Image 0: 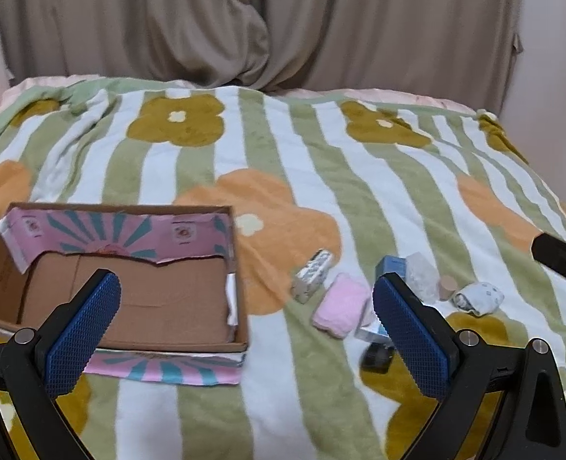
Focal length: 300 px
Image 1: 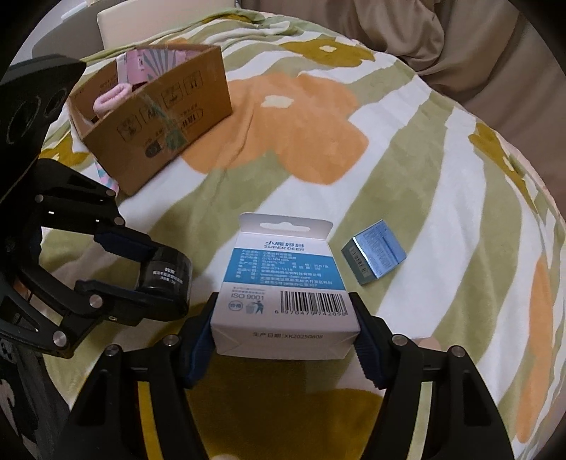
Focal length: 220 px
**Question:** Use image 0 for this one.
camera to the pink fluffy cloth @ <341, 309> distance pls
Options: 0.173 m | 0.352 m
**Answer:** 0.352 m

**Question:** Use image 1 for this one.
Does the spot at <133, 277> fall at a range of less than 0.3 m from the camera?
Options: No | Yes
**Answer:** Yes

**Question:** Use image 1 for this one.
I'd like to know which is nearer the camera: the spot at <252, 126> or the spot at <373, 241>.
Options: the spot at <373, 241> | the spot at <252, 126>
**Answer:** the spot at <373, 241>

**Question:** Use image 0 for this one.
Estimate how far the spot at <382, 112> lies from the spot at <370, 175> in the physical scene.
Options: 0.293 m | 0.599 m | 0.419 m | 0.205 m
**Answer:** 0.419 m

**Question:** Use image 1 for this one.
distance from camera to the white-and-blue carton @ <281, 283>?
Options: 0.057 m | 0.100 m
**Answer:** 0.100 m

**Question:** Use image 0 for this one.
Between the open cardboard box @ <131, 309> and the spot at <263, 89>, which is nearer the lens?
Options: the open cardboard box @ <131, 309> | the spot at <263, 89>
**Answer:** the open cardboard box @ <131, 309>

